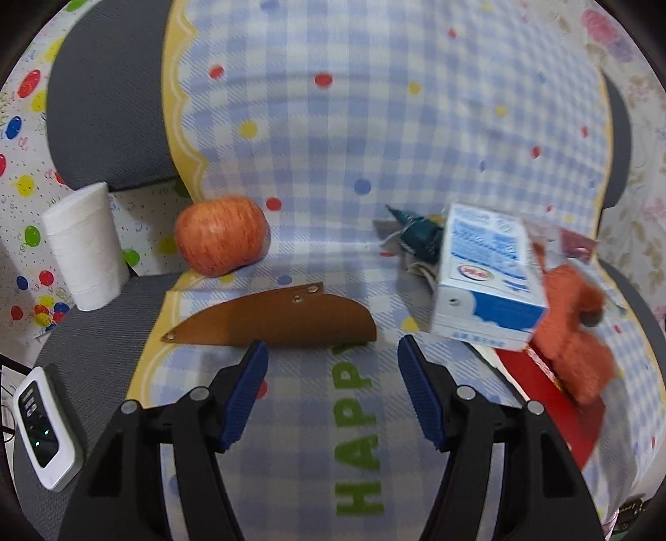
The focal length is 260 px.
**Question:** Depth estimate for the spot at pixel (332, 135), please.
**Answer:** approximately 7.2 in

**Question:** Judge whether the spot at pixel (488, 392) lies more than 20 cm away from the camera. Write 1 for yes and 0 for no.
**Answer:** 0

